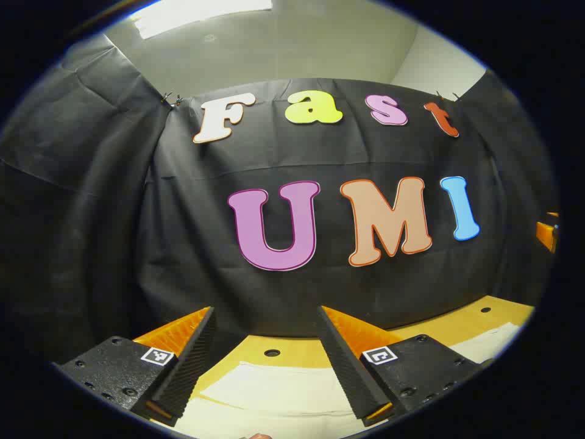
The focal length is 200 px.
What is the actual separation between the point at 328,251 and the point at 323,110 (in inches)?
23.30

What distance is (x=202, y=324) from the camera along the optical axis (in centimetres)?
9.8

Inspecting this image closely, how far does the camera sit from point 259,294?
59.2 centimetres

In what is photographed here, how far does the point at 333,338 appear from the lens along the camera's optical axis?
9.4cm

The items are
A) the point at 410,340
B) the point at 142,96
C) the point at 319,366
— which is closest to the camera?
the point at 410,340

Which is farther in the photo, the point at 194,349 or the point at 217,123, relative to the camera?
the point at 217,123

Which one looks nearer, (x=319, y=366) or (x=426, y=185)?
(x=319, y=366)

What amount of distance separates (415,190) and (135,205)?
1.042 metres

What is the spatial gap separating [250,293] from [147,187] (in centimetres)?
61.6

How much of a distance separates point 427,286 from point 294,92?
3.259 feet

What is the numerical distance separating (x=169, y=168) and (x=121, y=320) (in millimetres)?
715

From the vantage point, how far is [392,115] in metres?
0.656

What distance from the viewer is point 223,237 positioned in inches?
24.01

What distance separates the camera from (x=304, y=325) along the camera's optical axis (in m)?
0.581

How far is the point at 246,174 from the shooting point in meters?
0.622

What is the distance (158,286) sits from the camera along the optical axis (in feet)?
1.870

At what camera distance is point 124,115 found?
1.469 feet

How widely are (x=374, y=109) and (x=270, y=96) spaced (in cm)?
44.3

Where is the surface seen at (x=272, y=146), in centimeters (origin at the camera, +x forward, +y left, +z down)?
(63.1, 6.2, -28.9)

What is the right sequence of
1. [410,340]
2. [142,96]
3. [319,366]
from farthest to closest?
1. [142,96]
2. [319,366]
3. [410,340]

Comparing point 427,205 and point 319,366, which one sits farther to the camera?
point 427,205

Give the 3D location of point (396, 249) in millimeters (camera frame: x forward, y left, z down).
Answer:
(570, -343, 108)

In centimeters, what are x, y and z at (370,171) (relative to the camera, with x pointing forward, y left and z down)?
(61.7, -27.3, -18.8)
